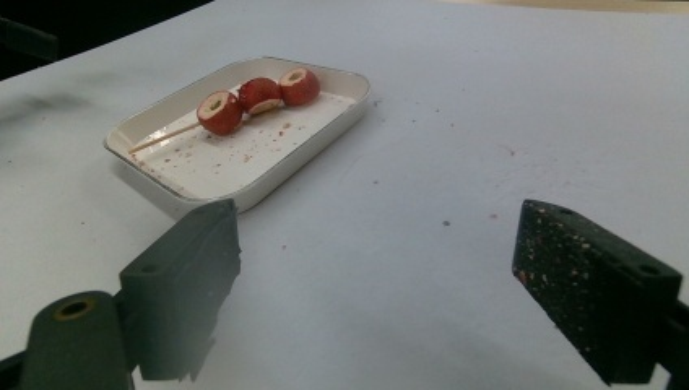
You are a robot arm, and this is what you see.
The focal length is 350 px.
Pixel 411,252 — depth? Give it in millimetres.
155mm.

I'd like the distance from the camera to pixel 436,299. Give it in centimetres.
13.7cm.

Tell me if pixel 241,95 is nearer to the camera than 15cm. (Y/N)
N.

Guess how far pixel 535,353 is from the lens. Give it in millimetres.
117mm.

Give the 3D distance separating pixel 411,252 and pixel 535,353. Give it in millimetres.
58mm.

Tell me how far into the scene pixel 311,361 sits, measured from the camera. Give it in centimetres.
12.7cm.

